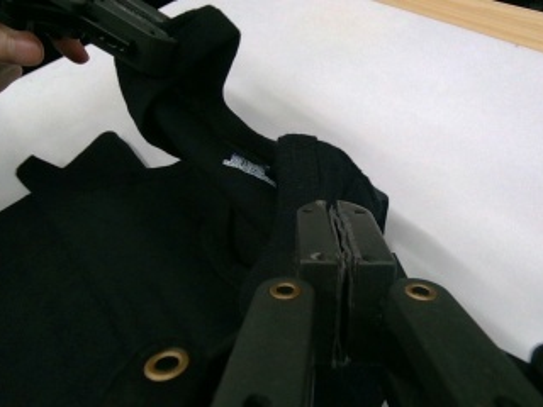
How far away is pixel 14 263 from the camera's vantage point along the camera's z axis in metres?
0.268

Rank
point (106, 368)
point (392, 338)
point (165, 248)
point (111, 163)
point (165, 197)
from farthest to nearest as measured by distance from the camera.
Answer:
point (111, 163) > point (165, 197) > point (165, 248) > point (106, 368) > point (392, 338)

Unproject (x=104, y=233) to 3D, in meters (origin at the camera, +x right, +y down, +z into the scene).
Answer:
(-0.116, 0.021, 0.264)

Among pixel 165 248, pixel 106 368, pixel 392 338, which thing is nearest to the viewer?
pixel 392 338

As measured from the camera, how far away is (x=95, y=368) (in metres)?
0.206

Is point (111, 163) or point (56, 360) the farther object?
point (111, 163)

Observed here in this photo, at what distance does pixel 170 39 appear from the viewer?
0.614ft

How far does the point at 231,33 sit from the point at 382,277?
16.9 centimetres

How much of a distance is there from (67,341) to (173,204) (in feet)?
0.344

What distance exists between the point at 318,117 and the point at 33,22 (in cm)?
19.0

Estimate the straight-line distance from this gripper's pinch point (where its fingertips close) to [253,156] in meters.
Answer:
0.095

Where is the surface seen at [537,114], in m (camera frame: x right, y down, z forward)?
(0.186, -0.063, 0.247)

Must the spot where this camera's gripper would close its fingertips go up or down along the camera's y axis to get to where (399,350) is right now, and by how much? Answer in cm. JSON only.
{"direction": "down", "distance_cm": 1.8}

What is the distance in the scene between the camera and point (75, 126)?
0.367 meters

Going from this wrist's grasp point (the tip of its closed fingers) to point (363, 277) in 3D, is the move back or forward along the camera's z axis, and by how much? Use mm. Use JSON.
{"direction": "back", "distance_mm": 37}

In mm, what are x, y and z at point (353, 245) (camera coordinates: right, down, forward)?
(19, 9, 83)

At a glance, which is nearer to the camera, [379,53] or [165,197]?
[165,197]

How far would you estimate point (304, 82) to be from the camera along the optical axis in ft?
1.077

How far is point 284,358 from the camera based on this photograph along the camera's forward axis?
0.053 metres

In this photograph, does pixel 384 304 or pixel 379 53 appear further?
pixel 379 53

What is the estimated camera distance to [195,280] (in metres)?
0.225

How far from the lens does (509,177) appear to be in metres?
0.221

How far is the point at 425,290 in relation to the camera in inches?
2.65

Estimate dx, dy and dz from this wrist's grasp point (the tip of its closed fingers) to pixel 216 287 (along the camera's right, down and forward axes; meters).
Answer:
(-0.047, 0.042, 0.106)

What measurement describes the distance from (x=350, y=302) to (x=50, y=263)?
0.250 m

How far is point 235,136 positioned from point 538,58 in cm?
25.8

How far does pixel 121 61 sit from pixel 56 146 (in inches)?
7.19
